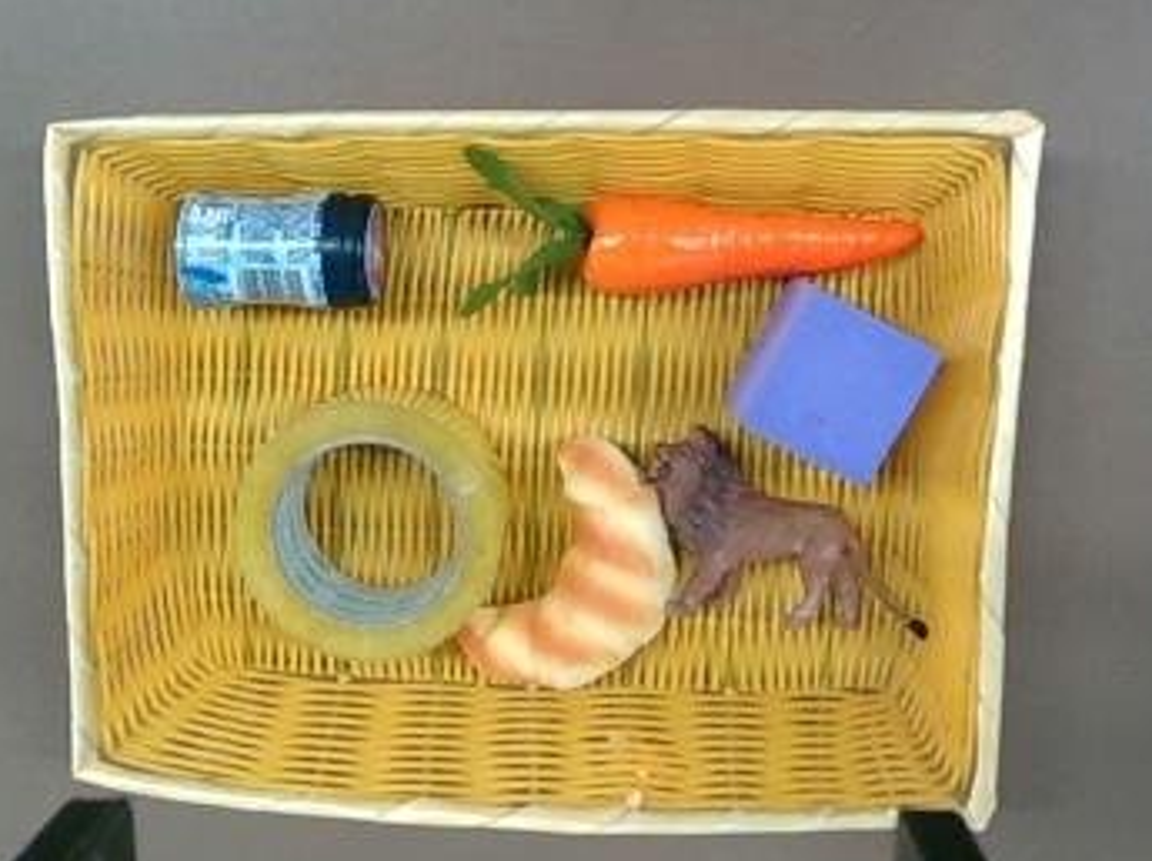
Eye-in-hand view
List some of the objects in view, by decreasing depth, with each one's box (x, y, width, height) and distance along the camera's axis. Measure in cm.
- yellow wicker basket: [47, 110, 995, 721]; 57.3 cm
- toy croissant: [457, 437, 221, 254]; 55.0 cm
- brown lion figurine: [648, 427, 280, 210]; 54.8 cm
- yellow tape roll: [237, 394, 274, 267]; 54.5 cm
- orange toy carrot: [461, 147, 461, 167]; 53.2 cm
- small bottle: [174, 194, 213, 113]; 52.2 cm
- purple block: [728, 280, 214, 204]; 50.9 cm

